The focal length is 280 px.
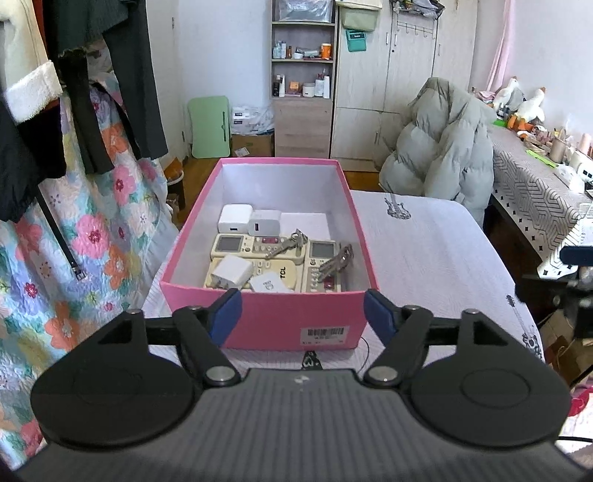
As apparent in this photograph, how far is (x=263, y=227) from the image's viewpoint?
428 millimetres

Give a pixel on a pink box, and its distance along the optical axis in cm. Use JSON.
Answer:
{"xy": [281, 326], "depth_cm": 26.1}

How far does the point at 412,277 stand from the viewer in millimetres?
396

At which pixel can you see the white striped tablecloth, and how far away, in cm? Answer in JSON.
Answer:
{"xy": [426, 259], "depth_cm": 42.8}

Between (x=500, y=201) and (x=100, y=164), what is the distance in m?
1.535

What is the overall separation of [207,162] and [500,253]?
2.377m

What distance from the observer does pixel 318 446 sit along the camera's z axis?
39 mm

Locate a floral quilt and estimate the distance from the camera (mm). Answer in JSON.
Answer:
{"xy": [92, 230], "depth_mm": 703}

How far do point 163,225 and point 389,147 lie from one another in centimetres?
126.2

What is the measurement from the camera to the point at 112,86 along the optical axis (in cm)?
76.1

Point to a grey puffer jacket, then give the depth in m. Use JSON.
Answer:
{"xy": [444, 148], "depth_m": 0.902}

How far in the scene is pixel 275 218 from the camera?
0.428 m

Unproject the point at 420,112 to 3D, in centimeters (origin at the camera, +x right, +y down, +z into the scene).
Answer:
(53.0, -50.7, 104.7)

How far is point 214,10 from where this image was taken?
1666 mm

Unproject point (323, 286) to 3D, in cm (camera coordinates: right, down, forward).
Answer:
(3.2, 7.7, 36.0)

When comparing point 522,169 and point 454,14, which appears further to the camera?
point 454,14

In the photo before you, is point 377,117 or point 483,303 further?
point 377,117

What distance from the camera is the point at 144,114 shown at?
0.788 meters

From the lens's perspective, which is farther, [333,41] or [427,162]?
[333,41]

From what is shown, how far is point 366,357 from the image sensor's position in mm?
292

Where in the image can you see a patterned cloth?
(537, 185)

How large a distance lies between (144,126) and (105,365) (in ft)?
3.223
